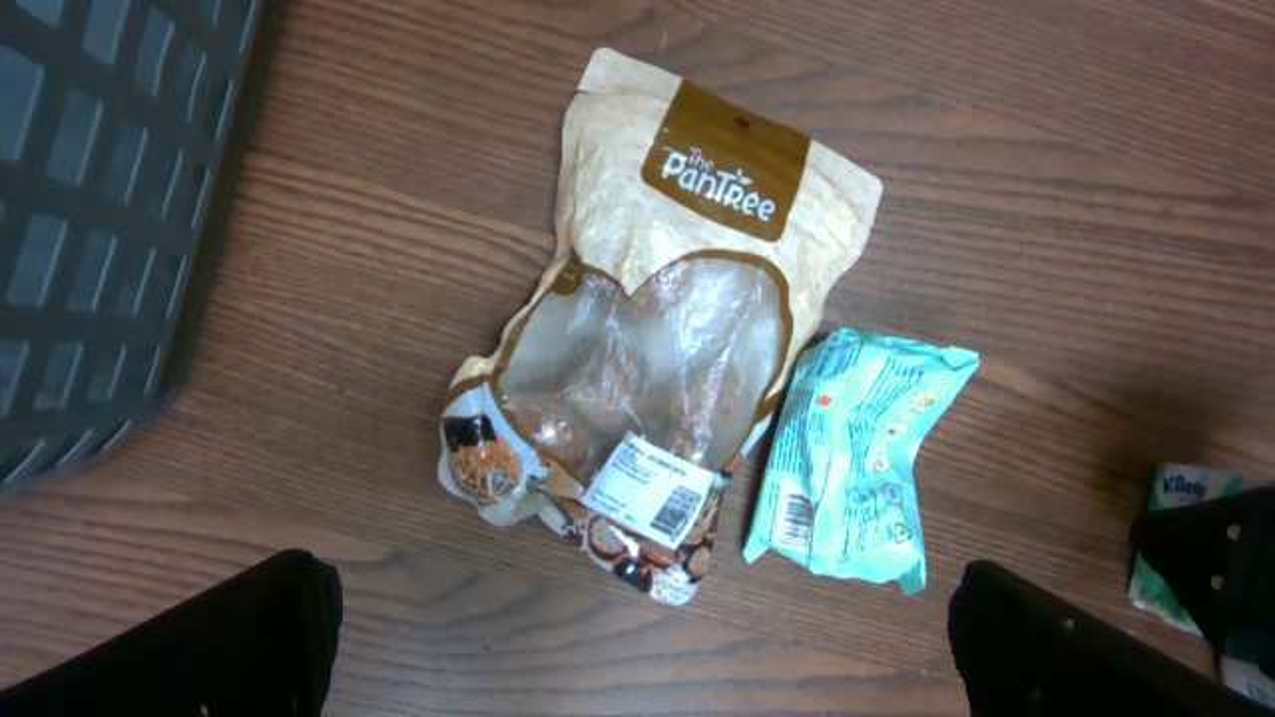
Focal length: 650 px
Prompt: To check whether a tray fits between them, you run a ruler from the brown Pantree pouch toward the teal packet seen at x=873, y=389. Which way in the picture does it point, left or right?
Response: right

Prompt: Between the claim that the teal packet seen at x=873, y=389 is further left than the brown Pantree pouch and the claim that the brown Pantree pouch is further left than the teal packet seen at x=873, y=389, which is mistaken, the second claim or the first claim?
Response: the first claim

